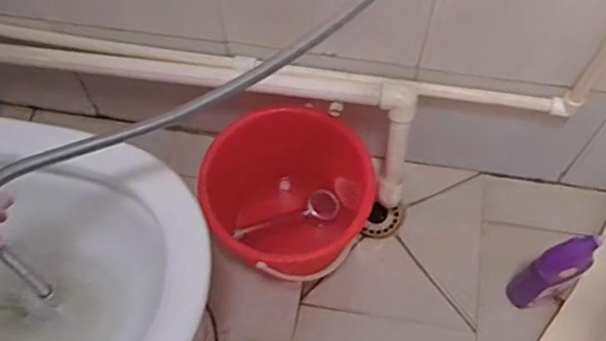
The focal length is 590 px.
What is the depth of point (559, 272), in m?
0.885
